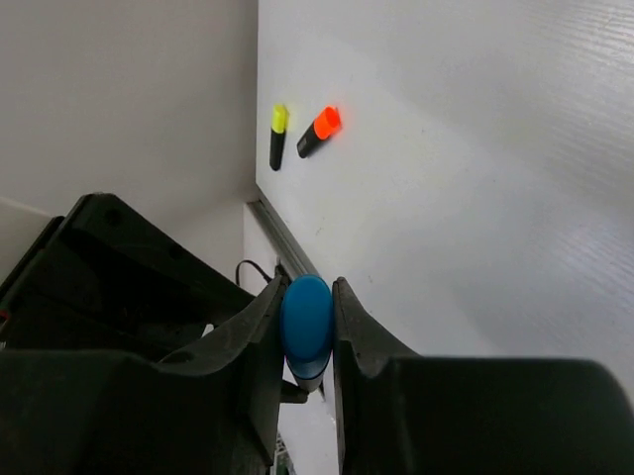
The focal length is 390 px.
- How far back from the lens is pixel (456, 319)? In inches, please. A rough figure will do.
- 13 inches
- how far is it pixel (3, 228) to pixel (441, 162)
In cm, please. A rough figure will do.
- 27 centimetres
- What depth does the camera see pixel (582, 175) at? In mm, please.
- 208 millimetres
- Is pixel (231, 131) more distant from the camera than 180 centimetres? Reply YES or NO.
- NO
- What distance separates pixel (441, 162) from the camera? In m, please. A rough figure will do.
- 0.30 metres
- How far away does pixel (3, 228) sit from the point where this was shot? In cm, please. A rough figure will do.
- 16 centimetres
